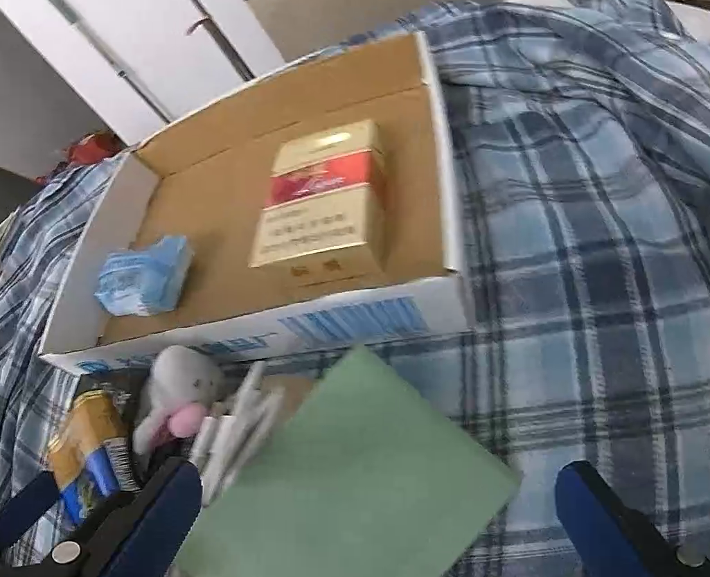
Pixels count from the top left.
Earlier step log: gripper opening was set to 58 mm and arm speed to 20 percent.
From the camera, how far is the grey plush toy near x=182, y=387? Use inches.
Maybe 6.1 in.
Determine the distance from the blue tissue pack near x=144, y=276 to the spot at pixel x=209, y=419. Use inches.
Estimated: 4.4 in.
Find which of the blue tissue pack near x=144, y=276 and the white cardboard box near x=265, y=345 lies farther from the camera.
That's the blue tissue pack.
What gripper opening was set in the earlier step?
The gripper opening was set to 58 mm.
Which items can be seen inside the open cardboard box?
A gold and red pack and a small blue packet
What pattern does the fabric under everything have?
Plaid
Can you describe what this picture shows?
A robot gripper is over a plaid cloth holding an open cardboard box with two packs inside, next to a green square, a small plush toy and other small items.
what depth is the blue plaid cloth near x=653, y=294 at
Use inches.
5.3 in.
